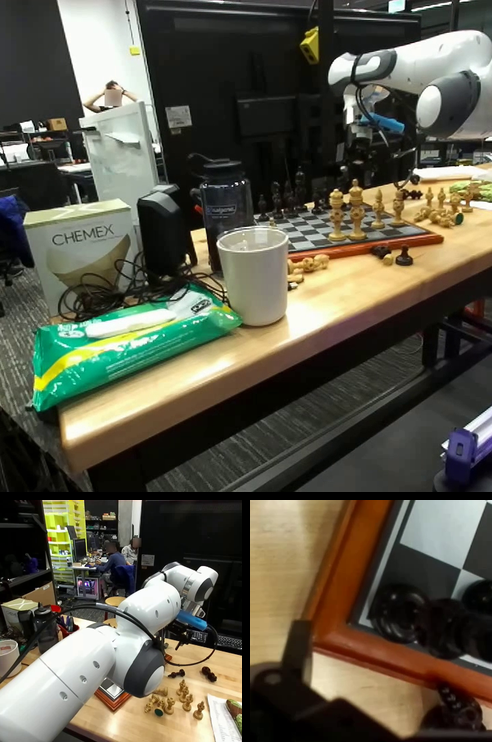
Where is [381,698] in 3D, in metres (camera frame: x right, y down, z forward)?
(0.005, 0.044, 0.241)

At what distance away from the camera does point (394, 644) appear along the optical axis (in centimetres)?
21.9

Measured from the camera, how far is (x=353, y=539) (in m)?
0.20

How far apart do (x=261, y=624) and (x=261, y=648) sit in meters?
0.01

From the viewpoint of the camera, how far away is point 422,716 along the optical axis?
0.828 feet

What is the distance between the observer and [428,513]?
0.693ft

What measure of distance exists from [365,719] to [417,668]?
0.457 feet

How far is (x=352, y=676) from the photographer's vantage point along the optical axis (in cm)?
23.3

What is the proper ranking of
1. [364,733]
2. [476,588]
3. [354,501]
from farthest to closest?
1. [476,588]
2. [354,501]
3. [364,733]

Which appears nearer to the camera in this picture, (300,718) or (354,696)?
(300,718)

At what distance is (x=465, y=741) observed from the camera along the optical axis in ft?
0.32

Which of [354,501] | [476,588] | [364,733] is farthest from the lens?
[476,588]

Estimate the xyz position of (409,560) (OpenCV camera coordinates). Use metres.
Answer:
(0.019, -0.031, 0.212)

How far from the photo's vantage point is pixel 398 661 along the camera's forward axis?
225 millimetres

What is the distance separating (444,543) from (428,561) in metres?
0.01

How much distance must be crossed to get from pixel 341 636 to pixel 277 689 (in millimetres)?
101

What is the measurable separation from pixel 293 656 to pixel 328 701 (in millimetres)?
34

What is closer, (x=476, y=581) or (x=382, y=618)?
(x=382, y=618)

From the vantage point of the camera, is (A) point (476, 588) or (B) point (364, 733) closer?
(B) point (364, 733)

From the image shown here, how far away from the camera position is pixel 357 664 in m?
0.22

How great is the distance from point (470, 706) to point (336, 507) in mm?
128

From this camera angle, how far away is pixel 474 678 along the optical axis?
0.791 feet

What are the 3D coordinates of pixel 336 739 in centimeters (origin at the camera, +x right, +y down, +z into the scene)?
(-0.7, 2.4, 8.7)
